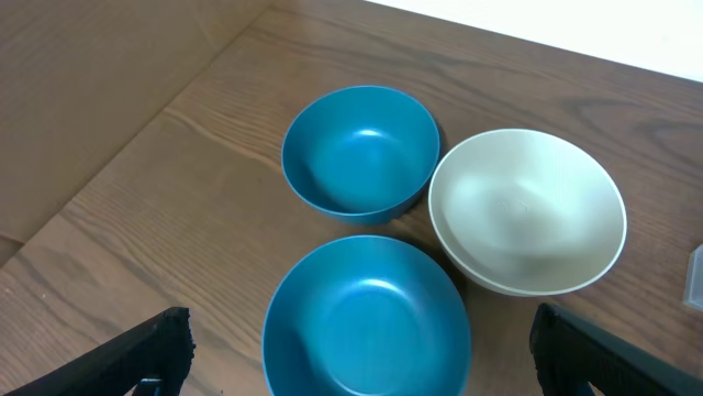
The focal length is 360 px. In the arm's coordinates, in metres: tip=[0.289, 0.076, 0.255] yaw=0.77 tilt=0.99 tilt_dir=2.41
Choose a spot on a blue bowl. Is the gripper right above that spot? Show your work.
Blue bowl: pixel (367, 336)
Going straight down, the gripper lands at: (381, 382)
Gap right in the image ≈ -0.011 m
Gap up in the image ≈ 0.040 m
Image right, in the arm's axes = (cos(yaw), sin(yaw)) = (cos(0.77), sin(0.77)) = (0.718, 0.696)
Image up, in the arm's axes = (-sin(yaw), cos(yaw)) = (-0.696, 0.718)
Move = gap right × image right + gap up × image up = -0.011 × (0.718, 0.696) + 0.040 × (-0.696, 0.718) = (-0.036, 0.021) m
Goal = tip + move = (0.289, 0.076) + (-0.036, 0.021) = (0.253, 0.097) m
Distance to move = √((-0.036)² + 0.021²) = 0.042 m
Lined up (within 0.02 m)? 0.042 ≥ 0.02, so no
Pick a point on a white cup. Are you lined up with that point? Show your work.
White cup: pixel (528, 216)
Going straight down, the gripper lands at: (381, 382)
Gap right in the image ≈ 0.164 m
Gap up in the image ≈ 0.159 m
Image right, in the arm's axes = (cos(yaw), sin(yaw)) = (cos(0.77), sin(0.77)) = (0.718, 0.696)
Image up, in the arm's axes = (-sin(yaw), cos(yaw)) = (-0.696, 0.718)
Move = gap right × image right + gap up × image up = 0.164 × (0.718, 0.696) + 0.159 × (-0.696, 0.718) = (0.007, 0.228) m
Goal = tip + move = (0.289, 0.076) + (0.007, 0.228) = (0.296, 0.304) m
Distance to move = √(0.007² + 0.228²) = 0.228 m
Lined up (within 0.02 m)? 0.228 ≥ 0.02, so no
